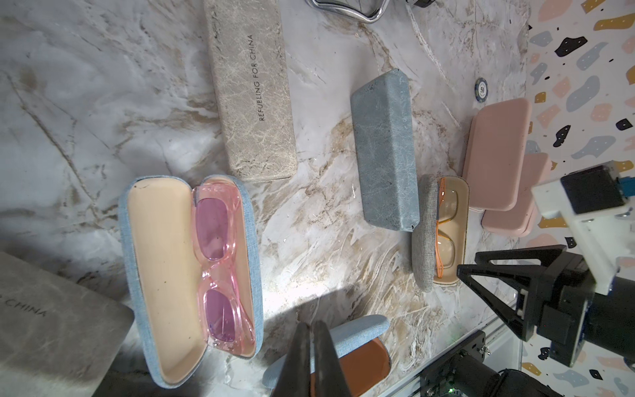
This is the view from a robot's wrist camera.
The distance separating the open denim case @ column 161, row 268 and pixel column 325, row 14 is roughly two hundred ninety-five millimetres.
The range from the camera to the open denim case @ column 161, row 268 is one hundred eighty-five millimetres.
The camera's distance to pixel column 330, row 172 comes out to two hundred seventy-four millimetres.
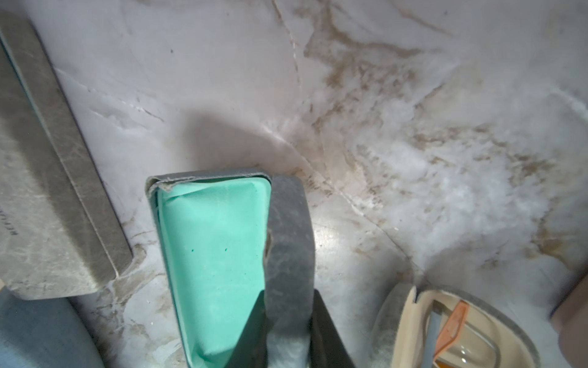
The distance separating the closed grey case @ column 46, row 191 and pixel column 467, row 20 is roughly two hundred forty-one millimetres.
The range from the camera to the teal-lined case @ column 216, row 254 is one hundred twenty-four millimetres.
The camera's distance to the closed grey case @ column 46, row 191 comes out to one hundred fourteen millimetres.
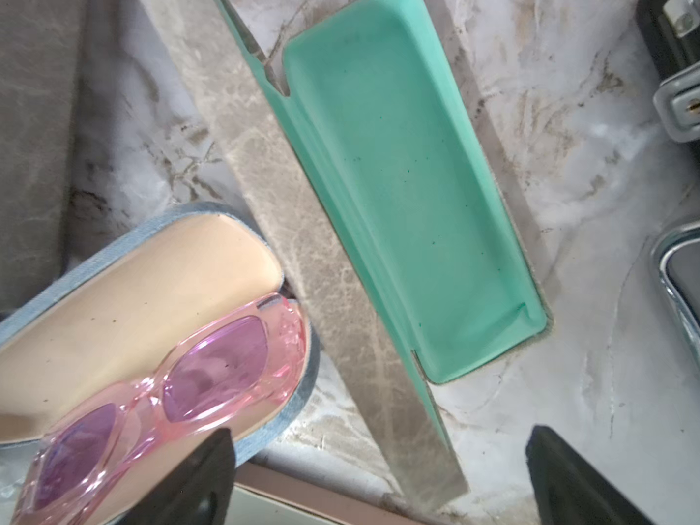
The distance separating pixel column 505, row 381 and pixel column 57, row 356 is roughly two hundred two millimetres.
The range from the camera to pixel column 46, row 125 is one hundred thirty-five millimetres.
The camera's distance to pixel column 504, row 421 comes out to one hundred sixty-eight millimetres.
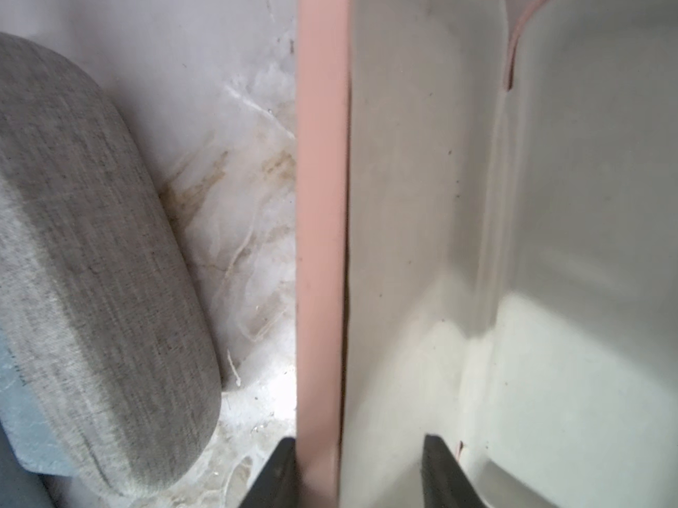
The distance separating pixel column 219, row 458 and the cream tray @ column 653, row 217 is roughly two hundred fifteen millimetres.
The range from the camera to the cream tray @ column 653, row 217 is ninety-eight millimetres.
The camera's distance to pixel column 180, row 336 comes out to one hundred forty-seven millimetres.
